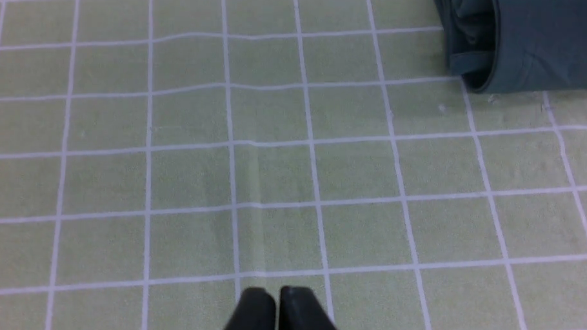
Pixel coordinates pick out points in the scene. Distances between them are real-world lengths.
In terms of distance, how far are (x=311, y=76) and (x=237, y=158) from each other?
2.86 inches

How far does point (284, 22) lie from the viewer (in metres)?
0.377

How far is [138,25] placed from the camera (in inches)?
14.52

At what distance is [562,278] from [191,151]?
21.0 cm

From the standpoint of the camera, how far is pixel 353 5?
0.387 meters

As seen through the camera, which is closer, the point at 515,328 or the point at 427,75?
the point at 515,328

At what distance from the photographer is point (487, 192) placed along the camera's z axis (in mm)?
331

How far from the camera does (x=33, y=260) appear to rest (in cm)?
29.4

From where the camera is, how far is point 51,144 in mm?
326

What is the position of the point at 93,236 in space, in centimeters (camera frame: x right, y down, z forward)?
(-10.6, 3.8, 30.2)

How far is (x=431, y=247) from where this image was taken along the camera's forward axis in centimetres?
31.3

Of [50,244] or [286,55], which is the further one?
[286,55]

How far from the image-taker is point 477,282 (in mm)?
306

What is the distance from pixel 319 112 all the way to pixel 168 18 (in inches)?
4.62

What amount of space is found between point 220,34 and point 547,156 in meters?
0.209

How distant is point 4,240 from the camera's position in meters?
0.298

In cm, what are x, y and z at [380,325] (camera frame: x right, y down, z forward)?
(4.4, 8.0, 29.2)

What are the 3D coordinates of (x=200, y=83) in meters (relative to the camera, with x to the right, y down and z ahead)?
(-0.056, -0.049, 0.351)

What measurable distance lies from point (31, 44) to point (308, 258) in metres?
0.216

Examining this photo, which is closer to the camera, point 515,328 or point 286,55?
point 515,328

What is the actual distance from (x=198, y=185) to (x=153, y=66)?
8.7 centimetres
